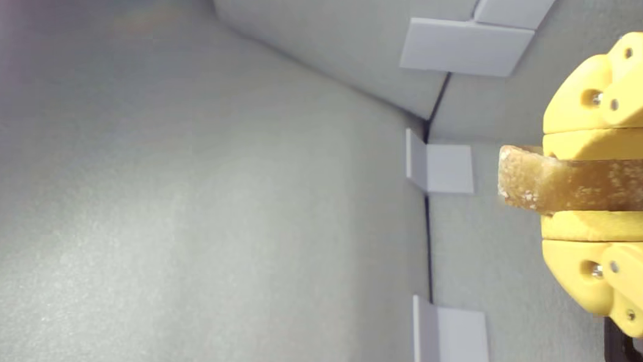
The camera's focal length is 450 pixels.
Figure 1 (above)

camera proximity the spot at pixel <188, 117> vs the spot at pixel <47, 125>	spot at pixel <47, 125>
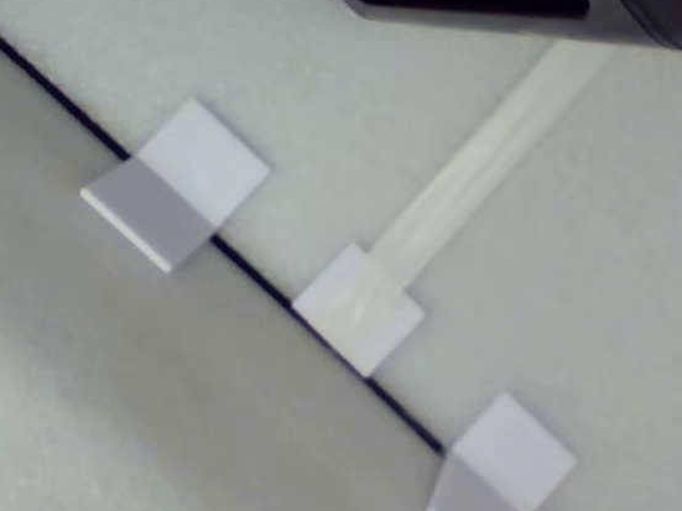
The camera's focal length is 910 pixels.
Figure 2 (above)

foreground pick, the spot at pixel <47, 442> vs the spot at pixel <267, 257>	spot at pixel <47, 442>
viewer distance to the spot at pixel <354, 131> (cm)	63.2
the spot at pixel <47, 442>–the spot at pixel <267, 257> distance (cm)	19.4
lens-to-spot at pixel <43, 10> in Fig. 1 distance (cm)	39.5
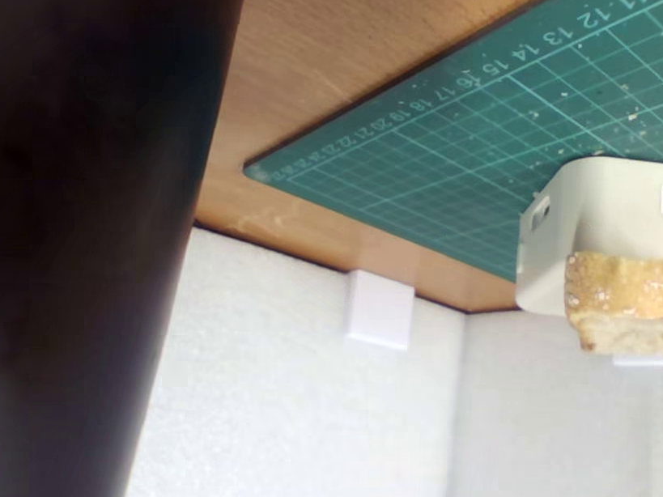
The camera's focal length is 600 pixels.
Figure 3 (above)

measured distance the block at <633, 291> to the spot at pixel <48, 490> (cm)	22.4
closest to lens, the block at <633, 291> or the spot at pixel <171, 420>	block at <633, 291>
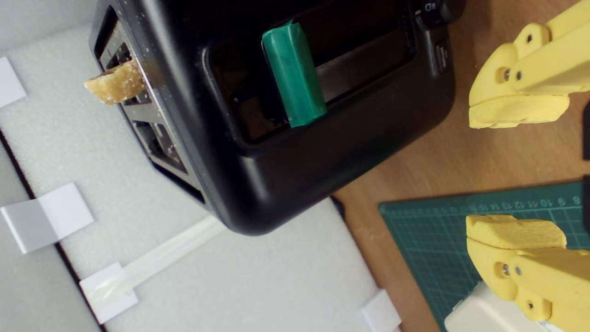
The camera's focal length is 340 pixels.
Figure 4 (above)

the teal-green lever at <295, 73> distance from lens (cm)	21.0
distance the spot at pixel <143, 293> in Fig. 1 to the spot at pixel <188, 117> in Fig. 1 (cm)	17.1
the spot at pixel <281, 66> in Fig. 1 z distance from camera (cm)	52.9
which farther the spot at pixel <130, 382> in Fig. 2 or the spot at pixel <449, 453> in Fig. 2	spot at pixel <449, 453> in Fig. 2
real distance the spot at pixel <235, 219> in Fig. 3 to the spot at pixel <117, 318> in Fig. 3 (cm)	40.3
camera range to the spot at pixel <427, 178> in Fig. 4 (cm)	46.4
